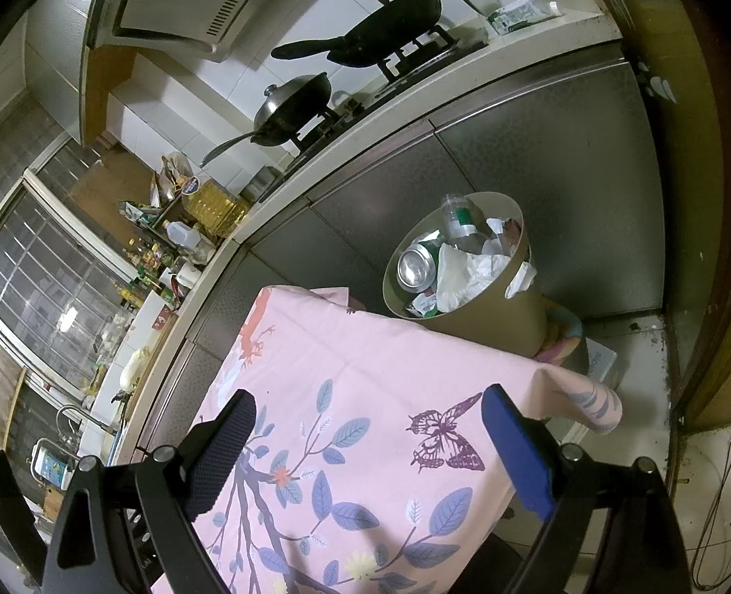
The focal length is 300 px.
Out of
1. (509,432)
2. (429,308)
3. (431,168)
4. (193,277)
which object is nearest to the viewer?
(509,432)

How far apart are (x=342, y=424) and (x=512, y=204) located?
32.2 centimetres

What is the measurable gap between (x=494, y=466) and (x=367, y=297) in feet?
2.687

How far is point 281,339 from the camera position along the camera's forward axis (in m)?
0.475

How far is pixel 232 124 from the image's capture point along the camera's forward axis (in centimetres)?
107.6

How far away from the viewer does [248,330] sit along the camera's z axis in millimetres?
614

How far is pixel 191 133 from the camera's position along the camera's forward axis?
109.6 cm

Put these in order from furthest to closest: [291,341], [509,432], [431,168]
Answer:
[431,168] > [291,341] > [509,432]

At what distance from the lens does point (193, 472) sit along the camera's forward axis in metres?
0.066

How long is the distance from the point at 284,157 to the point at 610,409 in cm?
142.2

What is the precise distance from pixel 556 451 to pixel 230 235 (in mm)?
1248

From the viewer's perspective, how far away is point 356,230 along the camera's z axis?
739 mm

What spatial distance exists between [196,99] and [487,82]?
1.251m

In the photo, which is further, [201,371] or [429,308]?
[201,371]

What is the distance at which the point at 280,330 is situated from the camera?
0.490 m

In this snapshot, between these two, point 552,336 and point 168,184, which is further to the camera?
point 168,184

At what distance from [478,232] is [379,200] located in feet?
1.007

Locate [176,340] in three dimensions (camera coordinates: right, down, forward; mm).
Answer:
(-576, 126, 777)

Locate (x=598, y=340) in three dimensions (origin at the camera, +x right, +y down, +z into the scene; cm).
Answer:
(63.1, 11.2, 63.1)

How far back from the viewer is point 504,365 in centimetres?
21.2

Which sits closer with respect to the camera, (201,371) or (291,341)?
(291,341)

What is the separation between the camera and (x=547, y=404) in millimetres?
203

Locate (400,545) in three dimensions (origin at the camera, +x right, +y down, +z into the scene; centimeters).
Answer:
(2.7, 19.1, 17.2)
